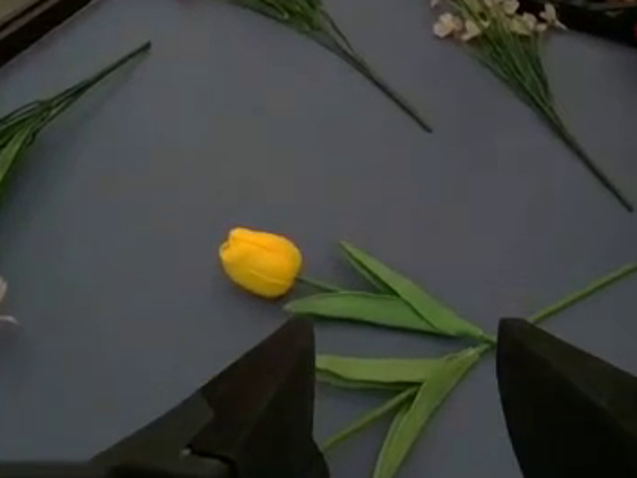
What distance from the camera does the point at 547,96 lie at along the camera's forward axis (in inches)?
20.38

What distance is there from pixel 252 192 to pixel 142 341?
131 millimetres

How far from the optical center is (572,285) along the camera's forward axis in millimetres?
378

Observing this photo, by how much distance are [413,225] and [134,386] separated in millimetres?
204

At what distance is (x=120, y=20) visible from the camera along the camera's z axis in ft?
1.748

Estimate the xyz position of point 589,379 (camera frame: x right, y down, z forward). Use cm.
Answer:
(3.7, 1.9, 7.6)

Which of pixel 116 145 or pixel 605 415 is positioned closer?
pixel 605 415

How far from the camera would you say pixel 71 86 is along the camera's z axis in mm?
465

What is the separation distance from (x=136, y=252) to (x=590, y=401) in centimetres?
32.3

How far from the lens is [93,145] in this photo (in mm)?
420

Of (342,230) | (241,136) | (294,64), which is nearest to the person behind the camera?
(342,230)

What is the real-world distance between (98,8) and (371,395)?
438mm

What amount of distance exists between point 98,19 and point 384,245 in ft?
1.125

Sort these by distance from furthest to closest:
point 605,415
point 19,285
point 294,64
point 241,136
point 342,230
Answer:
1. point 294,64
2. point 241,136
3. point 342,230
4. point 19,285
5. point 605,415

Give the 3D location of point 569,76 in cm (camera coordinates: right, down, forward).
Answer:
(24.4, -15.7, 55.4)

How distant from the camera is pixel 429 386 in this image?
0.308 m

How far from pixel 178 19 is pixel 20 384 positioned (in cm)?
37.0

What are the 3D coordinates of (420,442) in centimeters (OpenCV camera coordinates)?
(5.3, 10.4, 29.5)

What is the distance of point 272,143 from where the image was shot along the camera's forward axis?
0.442 meters

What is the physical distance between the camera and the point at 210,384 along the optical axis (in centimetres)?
7.8

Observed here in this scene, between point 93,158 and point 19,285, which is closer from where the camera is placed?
point 19,285

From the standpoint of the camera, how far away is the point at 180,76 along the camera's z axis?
486 millimetres

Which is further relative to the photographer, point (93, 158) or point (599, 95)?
point (599, 95)
